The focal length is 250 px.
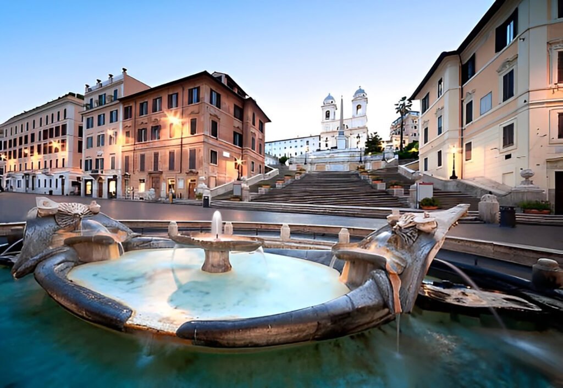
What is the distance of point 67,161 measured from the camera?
42969 mm

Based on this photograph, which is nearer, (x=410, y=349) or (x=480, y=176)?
(x=410, y=349)

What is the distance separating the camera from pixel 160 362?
2682mm

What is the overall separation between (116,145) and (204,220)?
32580 mm

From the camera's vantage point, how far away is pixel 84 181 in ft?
130

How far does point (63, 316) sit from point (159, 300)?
1.28 meters

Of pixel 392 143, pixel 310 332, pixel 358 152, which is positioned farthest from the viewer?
pixel 392 143

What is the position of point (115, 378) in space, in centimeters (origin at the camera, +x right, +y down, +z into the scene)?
(-163, 182, 249)

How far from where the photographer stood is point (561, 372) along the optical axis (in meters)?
2.60

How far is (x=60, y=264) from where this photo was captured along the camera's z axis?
419cm

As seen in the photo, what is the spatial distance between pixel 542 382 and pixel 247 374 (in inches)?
115

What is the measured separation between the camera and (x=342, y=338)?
121 inches

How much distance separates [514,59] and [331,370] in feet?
77.1

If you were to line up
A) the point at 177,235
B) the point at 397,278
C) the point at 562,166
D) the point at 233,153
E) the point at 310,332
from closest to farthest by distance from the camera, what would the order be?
the point at 310,332, the point at 397,278, the point at 177,235, the point at 562,166, the point at 233,153

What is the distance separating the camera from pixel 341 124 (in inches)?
2589

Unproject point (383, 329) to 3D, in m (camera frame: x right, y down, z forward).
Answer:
(1.33, 1.77, 3.31)

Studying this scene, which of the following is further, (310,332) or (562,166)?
(562,166)

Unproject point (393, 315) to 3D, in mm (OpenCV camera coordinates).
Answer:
(1445, 1566, 3254)

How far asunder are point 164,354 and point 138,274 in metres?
2.32

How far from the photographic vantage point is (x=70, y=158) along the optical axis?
43.0 metres

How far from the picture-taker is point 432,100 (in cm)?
2766

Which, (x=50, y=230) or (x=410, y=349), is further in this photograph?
(x=50, y=230)

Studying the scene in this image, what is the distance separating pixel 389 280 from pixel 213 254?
313cm
